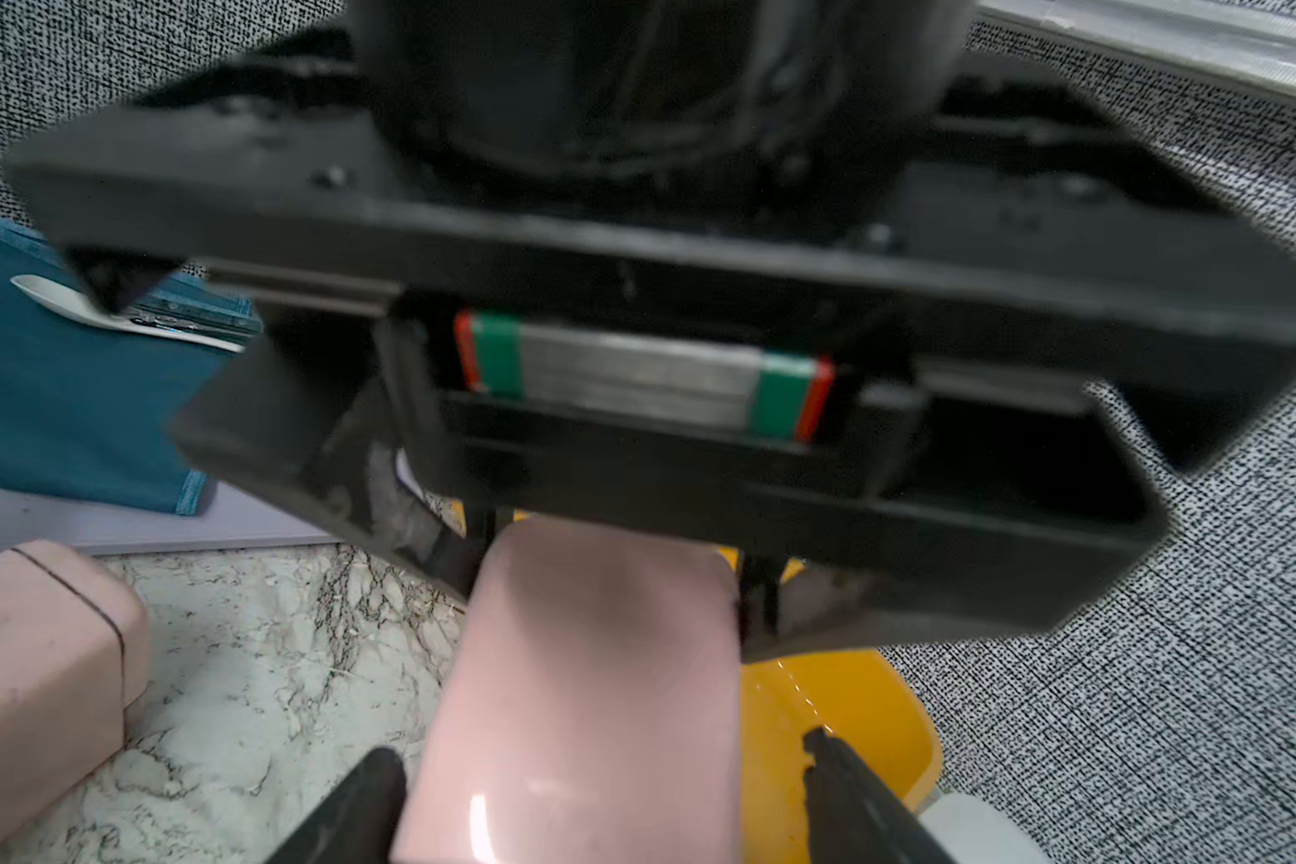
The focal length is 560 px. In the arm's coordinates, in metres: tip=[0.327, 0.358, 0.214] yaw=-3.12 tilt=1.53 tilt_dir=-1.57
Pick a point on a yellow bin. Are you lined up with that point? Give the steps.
Yellow bin: pixel (844, 691)
Spot straight below the gripper: (608, 782)
Gap right in the picture ≈ 0.264 m
Gap up in the picture ≈ 0.227 m
Picture right, in the arm's axes = (cos(yaw), sin(yaw)) = (cos(-3.12), sin(-3.12)) = (-1.000, -0.022)
Picture up, in the arm's axes = (-sin(yaw), cos(yaw)) = (0.022, -1.000)
Move = gap right · picture right + gap up · picture up = 0.264 · (-1.000, -0.022) + 0.227 · (0.022, -1.000) = (-0.259, -0.233) m
Goal = tip + move = (0.327, 0.358) + (-0.259, -0.233) = (0.068, 0.125) m
Distance to move = √((-0.259)² + (-0.233)²) = 0.348 m
Lined up (within 0.02 m)? 0.348 ≥ 0.02, so no
